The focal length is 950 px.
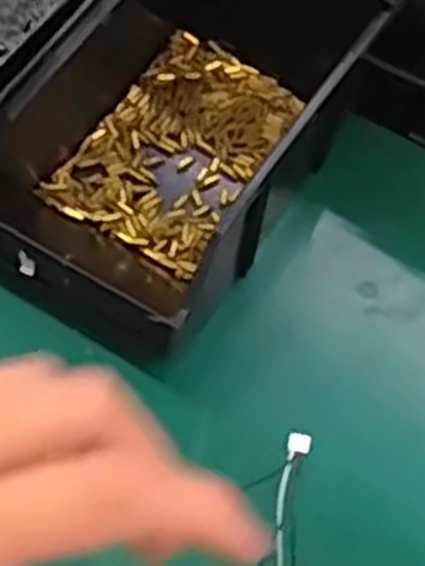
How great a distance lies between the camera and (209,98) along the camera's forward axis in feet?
1.503

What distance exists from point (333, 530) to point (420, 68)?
0.220m

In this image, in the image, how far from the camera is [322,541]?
358 millimetres

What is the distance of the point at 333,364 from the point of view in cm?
38.9

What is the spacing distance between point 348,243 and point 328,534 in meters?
0.138

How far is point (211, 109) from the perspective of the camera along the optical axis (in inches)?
17.89

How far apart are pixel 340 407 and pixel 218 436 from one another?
0.050m

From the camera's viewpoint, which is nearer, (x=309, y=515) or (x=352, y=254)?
(x=309, y=515)

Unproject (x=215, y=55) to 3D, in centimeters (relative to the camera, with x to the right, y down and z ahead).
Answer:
(0.1, -10.7, 46.5)

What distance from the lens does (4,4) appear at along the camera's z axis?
18.61 inches

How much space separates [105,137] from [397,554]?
221 millimetres

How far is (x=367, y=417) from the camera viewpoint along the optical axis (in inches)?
14.80

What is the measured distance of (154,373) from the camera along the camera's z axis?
1.259 feet

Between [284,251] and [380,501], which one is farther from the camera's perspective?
[284,251]

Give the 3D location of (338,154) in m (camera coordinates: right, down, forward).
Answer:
(0.059, -0.059, 0.458)

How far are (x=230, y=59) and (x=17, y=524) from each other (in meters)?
0.316

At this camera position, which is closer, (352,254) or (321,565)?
(321,565)

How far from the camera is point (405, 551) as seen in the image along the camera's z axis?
356 millimetres

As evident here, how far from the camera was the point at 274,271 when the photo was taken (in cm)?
41.5

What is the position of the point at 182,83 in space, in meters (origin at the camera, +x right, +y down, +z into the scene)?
(-0.014, -0.093, 0.460)

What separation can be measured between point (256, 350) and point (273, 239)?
0.060 m
